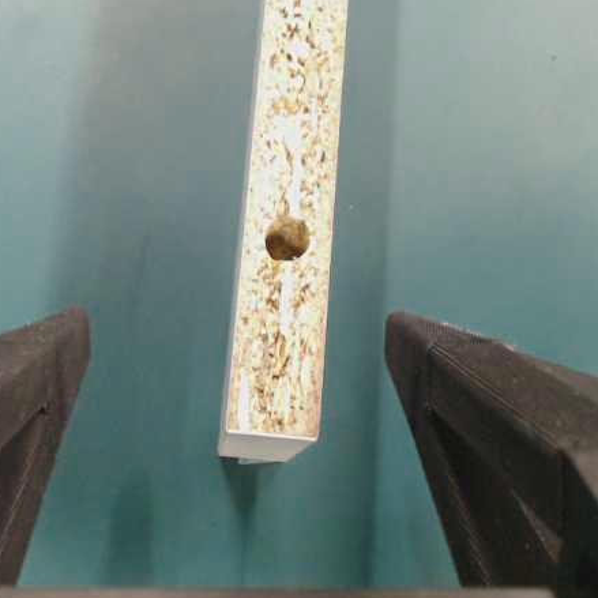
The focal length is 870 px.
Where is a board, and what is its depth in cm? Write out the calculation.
Position in the image: (292, 206)
Endpoints: (242, 212), (332, 220)
Apparent span = sqrt((332 - 242)^2 + (220 - 212)^2) = 90 px
Actual span ≈ 1.5 cm
Distance = focal length * actual span / apparent span = 870 * 1.5 / 90 = 14.5 cm
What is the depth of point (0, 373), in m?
0.109
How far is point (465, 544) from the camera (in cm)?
12.7
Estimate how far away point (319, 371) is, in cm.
14.1
